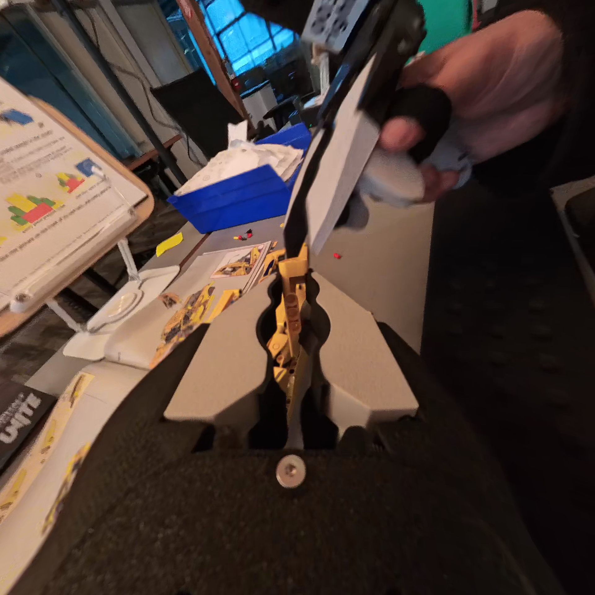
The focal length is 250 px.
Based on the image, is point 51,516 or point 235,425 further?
point 51,516

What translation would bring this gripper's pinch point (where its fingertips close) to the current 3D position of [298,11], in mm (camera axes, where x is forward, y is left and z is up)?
(2, -1, 163)

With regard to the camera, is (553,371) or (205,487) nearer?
(205,487)

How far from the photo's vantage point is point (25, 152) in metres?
0.361

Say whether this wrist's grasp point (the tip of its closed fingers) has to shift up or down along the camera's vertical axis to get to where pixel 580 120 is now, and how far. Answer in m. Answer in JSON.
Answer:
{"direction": "up", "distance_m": 0.089}

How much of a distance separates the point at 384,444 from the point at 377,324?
0.044m

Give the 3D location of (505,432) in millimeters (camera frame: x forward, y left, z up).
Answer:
(137, -114, -74)

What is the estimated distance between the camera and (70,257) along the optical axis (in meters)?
0.347

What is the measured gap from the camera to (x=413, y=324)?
0.753 feet

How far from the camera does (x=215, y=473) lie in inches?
1.93

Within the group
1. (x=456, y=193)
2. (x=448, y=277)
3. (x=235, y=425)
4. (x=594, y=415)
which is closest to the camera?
(x=235, y=425)

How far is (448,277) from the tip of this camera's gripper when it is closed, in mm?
155

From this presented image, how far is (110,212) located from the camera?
407 millimetres

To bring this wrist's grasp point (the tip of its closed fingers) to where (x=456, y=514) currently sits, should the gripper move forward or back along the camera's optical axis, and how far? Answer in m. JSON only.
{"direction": "back", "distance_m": 0.109}

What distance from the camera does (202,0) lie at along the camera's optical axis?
4732mm

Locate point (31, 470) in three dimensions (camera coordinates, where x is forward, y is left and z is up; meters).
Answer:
(0.287, 0.307, -0.199)

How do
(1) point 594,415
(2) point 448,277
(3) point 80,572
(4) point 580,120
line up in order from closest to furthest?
1. (3) point 80,572
2. (1) point 594,415
3. (4) point 580,120
4. (2) point 448,277

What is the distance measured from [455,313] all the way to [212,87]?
1725 mm

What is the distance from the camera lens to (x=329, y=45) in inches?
6.85

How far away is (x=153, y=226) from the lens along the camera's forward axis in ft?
11.519

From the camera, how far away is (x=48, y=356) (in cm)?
208.2

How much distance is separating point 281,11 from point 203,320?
0.313 meters

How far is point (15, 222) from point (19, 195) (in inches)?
1.72

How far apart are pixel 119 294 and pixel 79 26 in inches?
21.71

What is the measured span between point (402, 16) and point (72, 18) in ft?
2.506

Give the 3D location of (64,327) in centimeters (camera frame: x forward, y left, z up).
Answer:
(238.7, 223.0, -28.3)

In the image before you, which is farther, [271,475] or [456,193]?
[456,193]
